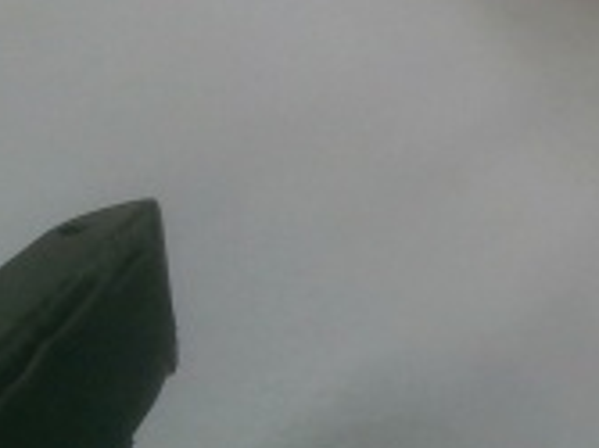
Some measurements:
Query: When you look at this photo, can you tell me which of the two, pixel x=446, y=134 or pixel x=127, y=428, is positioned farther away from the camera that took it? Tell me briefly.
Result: Pixel x=446, y=134 is further.
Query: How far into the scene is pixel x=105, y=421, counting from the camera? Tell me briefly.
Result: I'd say 0.082m.
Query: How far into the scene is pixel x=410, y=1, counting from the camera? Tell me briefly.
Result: About 0.206m.
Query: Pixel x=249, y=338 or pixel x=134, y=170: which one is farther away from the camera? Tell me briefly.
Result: That would be pixel x=134, y=170.
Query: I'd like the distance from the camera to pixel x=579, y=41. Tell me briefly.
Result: 0.197m.
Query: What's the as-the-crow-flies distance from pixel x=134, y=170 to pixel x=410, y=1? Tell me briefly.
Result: ~0.086m
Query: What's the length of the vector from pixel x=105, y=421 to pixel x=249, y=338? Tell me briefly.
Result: About 0.069m.
